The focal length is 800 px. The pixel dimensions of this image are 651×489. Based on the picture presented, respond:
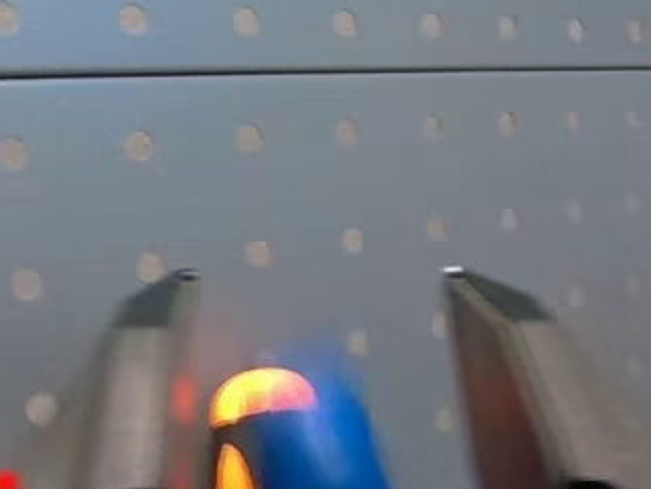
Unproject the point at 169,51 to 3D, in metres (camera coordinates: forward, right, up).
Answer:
(0.163, -0.032, 0.039)

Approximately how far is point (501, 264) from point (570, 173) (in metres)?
0.034

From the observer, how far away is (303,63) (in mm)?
179

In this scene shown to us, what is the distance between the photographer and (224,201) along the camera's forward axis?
0.560ft

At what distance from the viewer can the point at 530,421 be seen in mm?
94

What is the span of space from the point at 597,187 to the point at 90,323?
0.145 m

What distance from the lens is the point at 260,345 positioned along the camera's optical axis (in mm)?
175

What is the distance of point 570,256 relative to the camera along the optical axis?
223 millimetres

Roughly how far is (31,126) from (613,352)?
17.1 cm

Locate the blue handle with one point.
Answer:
[327, 479]

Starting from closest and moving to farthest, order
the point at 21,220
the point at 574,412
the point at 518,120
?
the point at 574,412 < the point at 21,220 < the point at 518,120

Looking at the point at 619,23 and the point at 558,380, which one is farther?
the point at 619,23

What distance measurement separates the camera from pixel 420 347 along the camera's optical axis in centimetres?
19.8

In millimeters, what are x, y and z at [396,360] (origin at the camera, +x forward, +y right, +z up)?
(194, 17, -28)

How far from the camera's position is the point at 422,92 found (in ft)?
0.643

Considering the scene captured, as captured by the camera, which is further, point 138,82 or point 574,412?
point 138,82

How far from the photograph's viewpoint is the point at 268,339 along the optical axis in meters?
0.176
